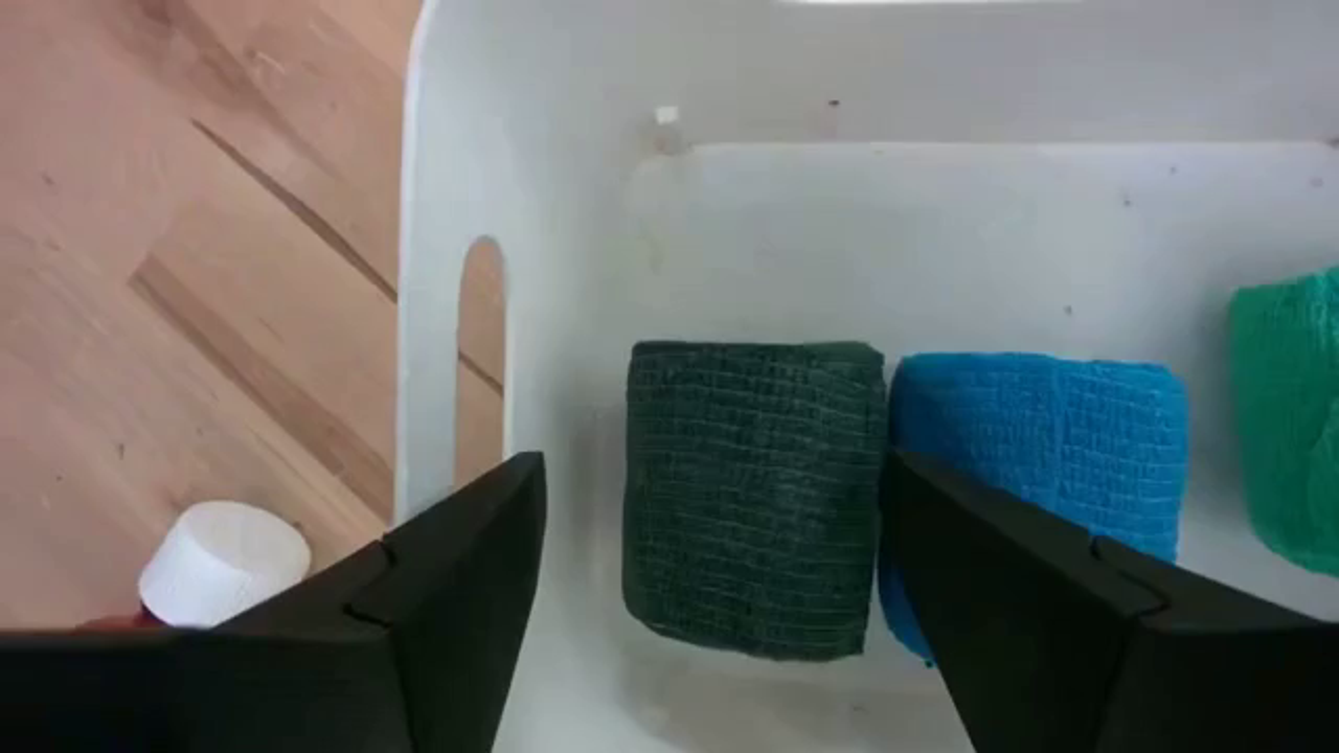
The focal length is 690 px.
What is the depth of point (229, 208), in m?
0.173
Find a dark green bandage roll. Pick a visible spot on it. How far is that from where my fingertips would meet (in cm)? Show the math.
Where the fingertips would meet: pixel (733, 494), depth ≈ 10.9 cm
Dark green bandage roll: pixel (756, 417), depth ≈ 11.1 cm
Forward = object depth - fingertip depth = 11.1 - 10.9 = 0.2 cm
Right of the fingertips ≈ 0.4 cm
Down from the fingertips ≈ -1.2 cm
Straight-line distance = sqrt(forward^2 + right^2 + down^2) = sqrt(0.2^2 + 0.4^2 + (-1.2)^2) = 1.3 cm
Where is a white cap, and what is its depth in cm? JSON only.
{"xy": [235, 555], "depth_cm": 15.1}
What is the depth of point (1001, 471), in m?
0.108
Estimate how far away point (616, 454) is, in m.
0.162
